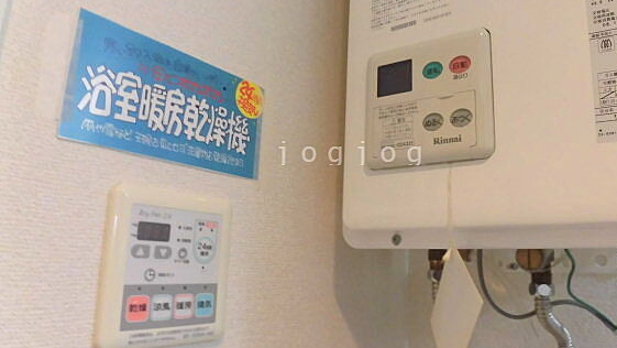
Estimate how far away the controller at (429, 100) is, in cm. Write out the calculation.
Opposite edges: (430, 40), (430, 165)
Real size: about 12.0 cm
Size in the image = 165 - 40 = 125 px
Focal length: about 490 px
Depth = focal length * real size / size in the image = 490 * 12.0 / 125 = 47.0 cm
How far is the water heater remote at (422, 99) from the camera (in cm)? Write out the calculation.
Opposite edges: (429, 40), (429, 165)
Real size: about 12.0 cm
Size in the image = 165 - 40 = 125 px
Depth = focal length * real size / size in the image = 490 * 12.0 / 125 = 47.0 cm
